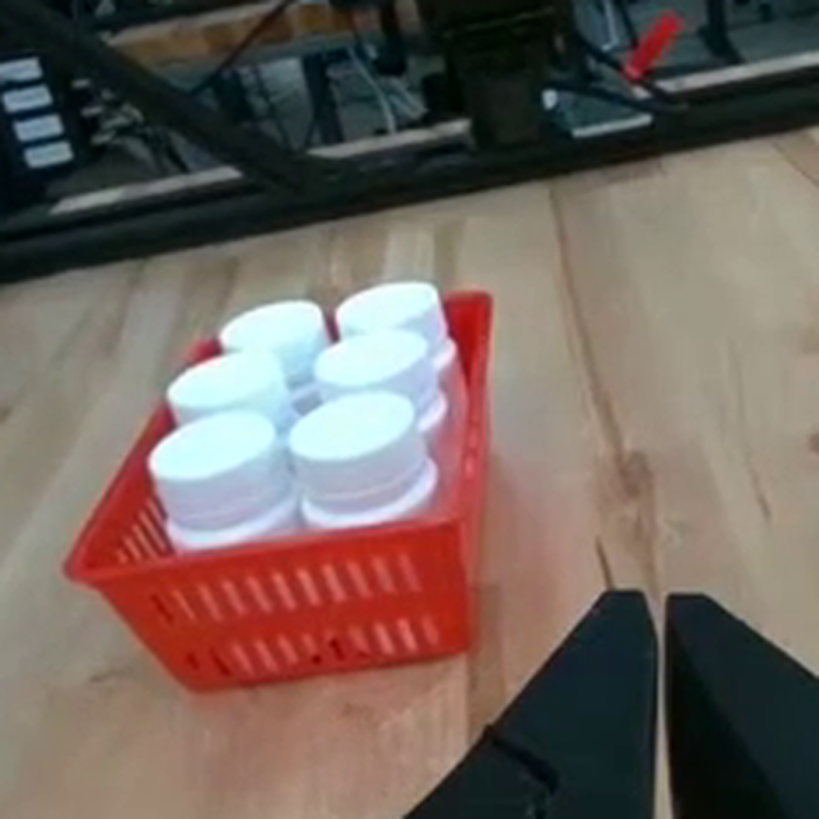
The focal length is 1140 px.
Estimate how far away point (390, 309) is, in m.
0.375
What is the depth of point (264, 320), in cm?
38.1
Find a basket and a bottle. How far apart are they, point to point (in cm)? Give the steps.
Basket: pixel (316, 603), depth ~ 31.5 cm
Bottle: pixel (362, 463), depth ~ 30.2 cm
Offset across the image ~ 4.2 cm
Depth offset = 31.5 - 30.2 = 1.3 cm
Straight-line distance = sqrt(offset across the image**2 + depth offset**2) = sqrt(4.2**2 + 1.3**2) = 4.4 cm
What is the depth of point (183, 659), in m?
0.328
